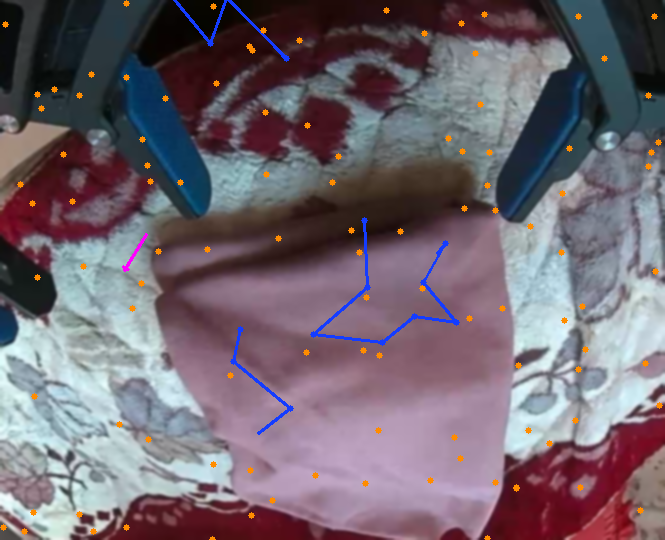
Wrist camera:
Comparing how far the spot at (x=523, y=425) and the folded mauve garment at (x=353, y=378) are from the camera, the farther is the spot at (x=523, y=425).
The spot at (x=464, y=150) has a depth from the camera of 17 cm.
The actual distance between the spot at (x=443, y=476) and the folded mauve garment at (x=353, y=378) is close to 11 cm.
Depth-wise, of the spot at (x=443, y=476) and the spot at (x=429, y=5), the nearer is the spot at (x=429, y=5).
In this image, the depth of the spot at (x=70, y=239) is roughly 21 cm.
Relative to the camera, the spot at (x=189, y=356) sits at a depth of 19 cm.
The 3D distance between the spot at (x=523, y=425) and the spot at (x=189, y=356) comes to 24 cm.
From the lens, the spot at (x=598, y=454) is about 22 cm away.
